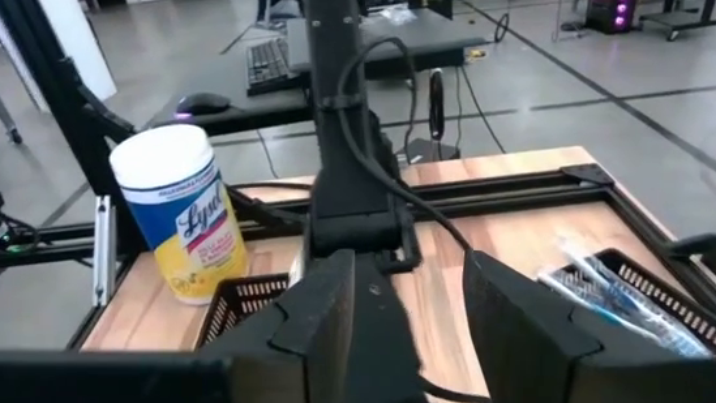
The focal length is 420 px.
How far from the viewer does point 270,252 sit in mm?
630

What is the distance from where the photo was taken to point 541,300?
7.5cm

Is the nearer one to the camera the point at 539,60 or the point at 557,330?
the point at 557,330

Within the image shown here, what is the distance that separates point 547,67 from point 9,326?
13.094ft

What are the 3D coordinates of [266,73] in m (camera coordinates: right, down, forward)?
(-0.235, -0.331, 1.096)

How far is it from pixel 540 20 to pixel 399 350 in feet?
18.532

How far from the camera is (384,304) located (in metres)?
0.227

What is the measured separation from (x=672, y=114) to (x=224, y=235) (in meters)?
3.132

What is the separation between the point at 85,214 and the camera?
242.6cm

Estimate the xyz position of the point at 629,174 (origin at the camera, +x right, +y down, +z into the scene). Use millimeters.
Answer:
(1434, -145, 2181)

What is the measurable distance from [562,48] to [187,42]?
410.2 centimetres

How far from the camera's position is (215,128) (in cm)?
97.4

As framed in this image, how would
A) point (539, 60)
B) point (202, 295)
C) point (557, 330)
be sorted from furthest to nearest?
point (539, 60) > point (202, 295) > point (557, 330)

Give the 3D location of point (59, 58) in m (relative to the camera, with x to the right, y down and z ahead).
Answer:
(-0.358, -0.172, 0.511)

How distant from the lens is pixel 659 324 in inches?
15.42

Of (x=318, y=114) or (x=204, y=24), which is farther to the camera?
(x=204, y=24)

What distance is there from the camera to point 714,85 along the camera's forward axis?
2955 mm

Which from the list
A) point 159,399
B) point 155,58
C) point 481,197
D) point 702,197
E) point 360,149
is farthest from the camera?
point 155,58

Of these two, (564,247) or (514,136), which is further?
(514,136)

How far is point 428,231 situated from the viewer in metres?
0.626

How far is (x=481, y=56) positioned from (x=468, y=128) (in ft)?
5.361

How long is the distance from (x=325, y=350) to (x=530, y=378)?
35mm

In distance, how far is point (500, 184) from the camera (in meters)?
0.684
